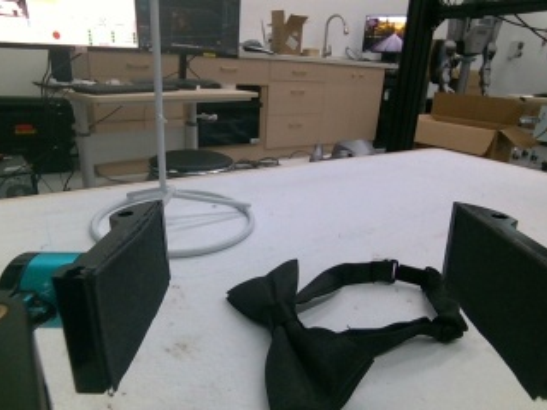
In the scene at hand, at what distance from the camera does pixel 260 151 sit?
3078mm

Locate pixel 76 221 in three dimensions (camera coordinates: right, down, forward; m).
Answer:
(-0.170, 0.014, 0.316)

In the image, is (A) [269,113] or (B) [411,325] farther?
(A) [269,113]

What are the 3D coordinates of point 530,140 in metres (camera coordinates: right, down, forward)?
(1.325, -0.330, 1.909)

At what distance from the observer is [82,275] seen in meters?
0.06

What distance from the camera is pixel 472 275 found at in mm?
90

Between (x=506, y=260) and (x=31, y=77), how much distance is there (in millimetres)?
3148

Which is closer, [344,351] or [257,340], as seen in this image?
[344,351]

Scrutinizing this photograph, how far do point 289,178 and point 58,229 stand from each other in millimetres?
267

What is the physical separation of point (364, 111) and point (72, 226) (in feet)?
11.66

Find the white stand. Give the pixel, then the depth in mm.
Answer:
[159,110], 295 mm

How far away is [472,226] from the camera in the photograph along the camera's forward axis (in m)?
0.09

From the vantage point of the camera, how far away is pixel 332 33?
3.41 metres

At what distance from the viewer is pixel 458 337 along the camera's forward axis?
7.73 inches

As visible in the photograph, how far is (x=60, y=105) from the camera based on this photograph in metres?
2.39

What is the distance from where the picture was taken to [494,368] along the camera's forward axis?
0.18m

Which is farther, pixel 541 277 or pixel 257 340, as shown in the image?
pixel 257 340

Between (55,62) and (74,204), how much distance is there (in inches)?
58.98
